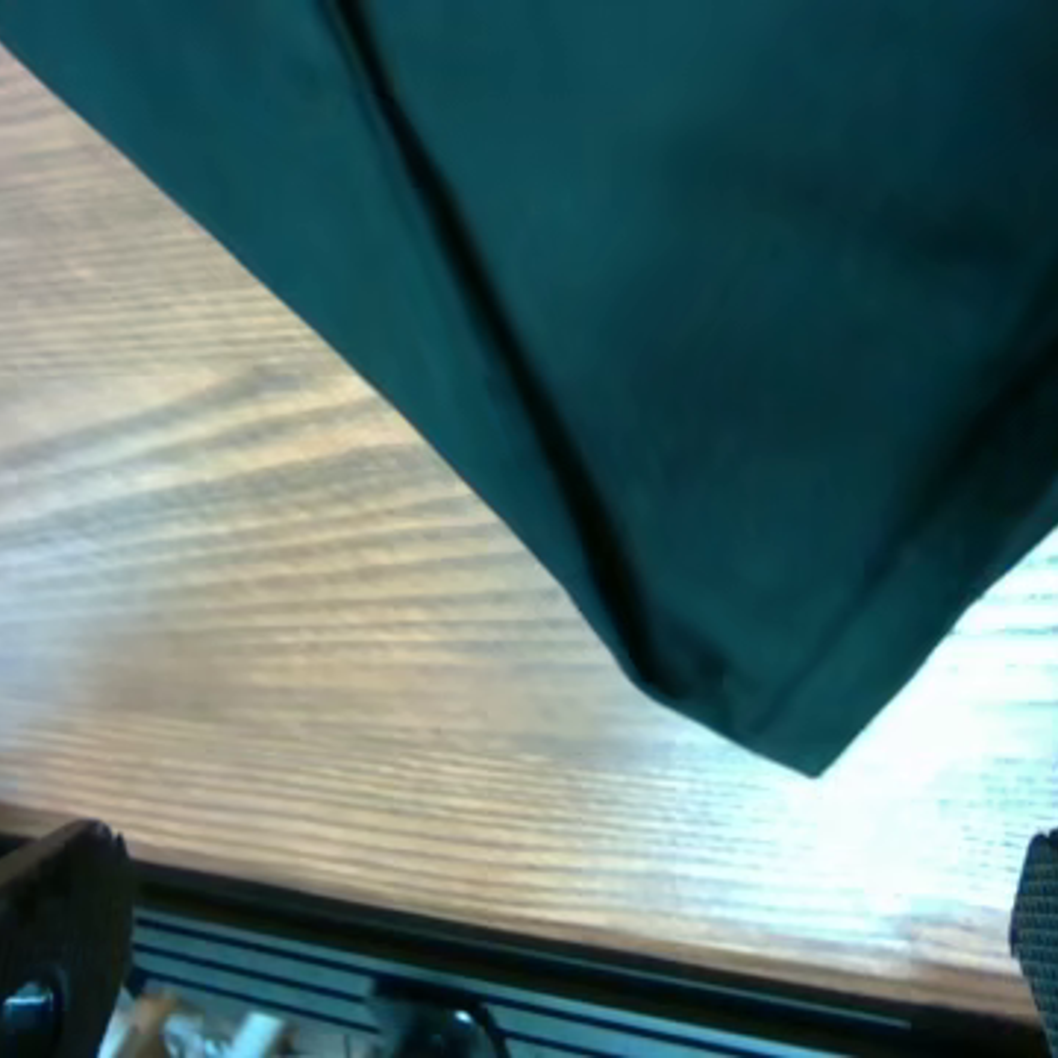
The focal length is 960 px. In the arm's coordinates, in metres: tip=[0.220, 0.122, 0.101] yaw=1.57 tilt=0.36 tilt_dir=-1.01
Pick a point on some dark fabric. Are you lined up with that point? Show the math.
Dark fabric: at (789, 274)
Where the gripper would land: (755, 384)
Gap right in the image ≈ 0.003 m
Gap up in the image ≈ 0.022 m
Image right, in the arm's axes = (cos(yaw), sin(yaw)) = (cos(1.57), sin(1.57)) = (0.001, 1.000)
Image up, in the arm's axes = (-sin(yaw), cos(yaw)) = (-1.000, 0.001)
Move = gap right · image right + gap up · image up = 0.003 · (0.001, 1.000) + 0.022 · (-1.000, 0.001) = (-0.022, 0.003) m
Target = tip + move = (0.220, 0.122) + (-0.022, 0.003) = (0.198, 0.125) m
Distance to move = √((-0.022)² + 0.003²) = 0.022 m
Lined up (within 0.02 m)? 0.022 ≥ 0.02, so no
